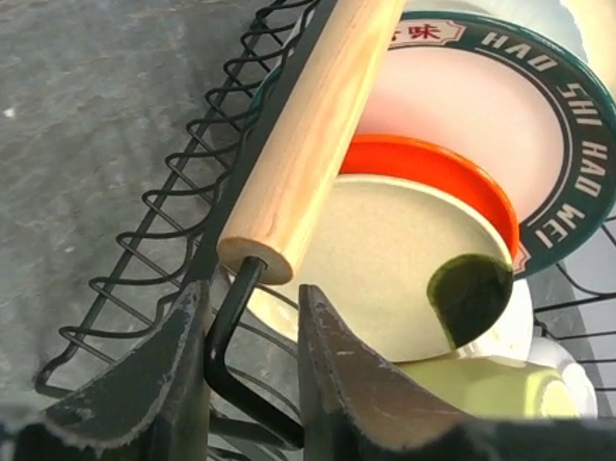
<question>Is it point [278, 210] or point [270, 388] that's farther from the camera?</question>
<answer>Point [270, 388]</answer>
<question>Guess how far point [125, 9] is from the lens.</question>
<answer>Approximately 348 millimeters</answer>
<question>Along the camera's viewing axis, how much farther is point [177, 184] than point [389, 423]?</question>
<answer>Approximately 277 millimeters</answer>
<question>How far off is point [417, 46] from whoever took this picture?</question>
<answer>Approximately 301 millimeters</answer>
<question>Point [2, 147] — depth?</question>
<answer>Approximately 282 millimeters</answer>
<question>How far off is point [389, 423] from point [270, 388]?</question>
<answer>Approximately 301 millimeters</answer>
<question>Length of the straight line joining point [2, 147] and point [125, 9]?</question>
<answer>Approximately 119 millimeters</answer>
